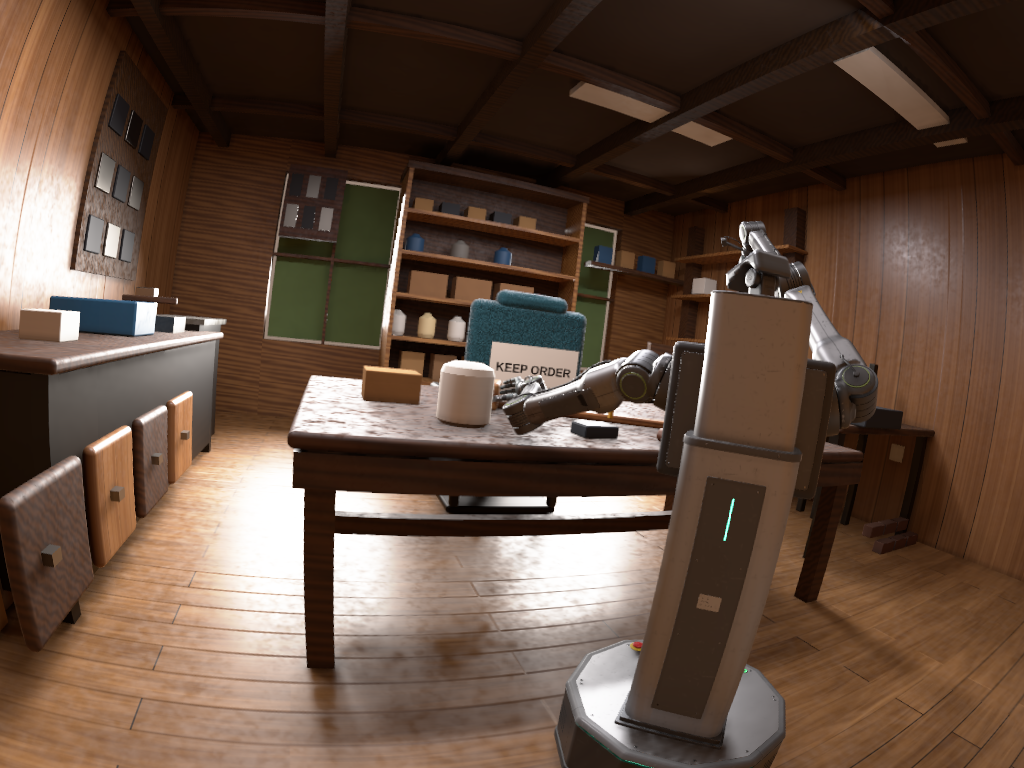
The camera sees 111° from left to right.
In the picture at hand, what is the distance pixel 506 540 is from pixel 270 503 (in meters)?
1.366

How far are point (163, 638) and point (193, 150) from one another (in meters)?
5.050

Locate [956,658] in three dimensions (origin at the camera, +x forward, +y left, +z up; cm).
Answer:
(149.5, -193.4, -119.4)

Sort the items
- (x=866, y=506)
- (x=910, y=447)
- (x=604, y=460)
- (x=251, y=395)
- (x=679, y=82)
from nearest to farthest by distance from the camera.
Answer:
(x=604, y=460) → (x=679, y=82) → (x=910, y=447) → (x=866, y=506) → (x=251, y=395)

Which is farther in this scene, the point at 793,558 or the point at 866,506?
the point at 866,506

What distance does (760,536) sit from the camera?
897 millimetres

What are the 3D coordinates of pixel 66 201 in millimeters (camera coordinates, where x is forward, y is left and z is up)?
(2220, 2651, 1086)

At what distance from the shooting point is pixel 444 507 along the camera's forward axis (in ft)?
10.252

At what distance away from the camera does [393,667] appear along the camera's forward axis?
1.508 metres

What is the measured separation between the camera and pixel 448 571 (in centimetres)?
230.1

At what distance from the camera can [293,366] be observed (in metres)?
5.200

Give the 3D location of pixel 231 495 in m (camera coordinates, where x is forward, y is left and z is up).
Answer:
(2.757, 1.647, -0.655)

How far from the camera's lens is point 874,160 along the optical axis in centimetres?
335.1

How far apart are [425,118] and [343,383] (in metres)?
2.988

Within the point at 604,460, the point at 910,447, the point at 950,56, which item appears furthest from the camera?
the point at 910,447

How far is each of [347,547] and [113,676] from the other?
4.495 feet

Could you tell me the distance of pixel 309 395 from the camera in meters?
1.918

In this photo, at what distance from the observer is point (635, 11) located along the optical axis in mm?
2318

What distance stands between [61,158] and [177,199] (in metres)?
2.487

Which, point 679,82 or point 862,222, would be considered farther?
point 862,222

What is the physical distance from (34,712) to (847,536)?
174.11 inches

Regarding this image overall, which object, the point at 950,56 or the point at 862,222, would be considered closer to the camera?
the point at 950,56

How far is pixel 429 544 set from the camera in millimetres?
2584
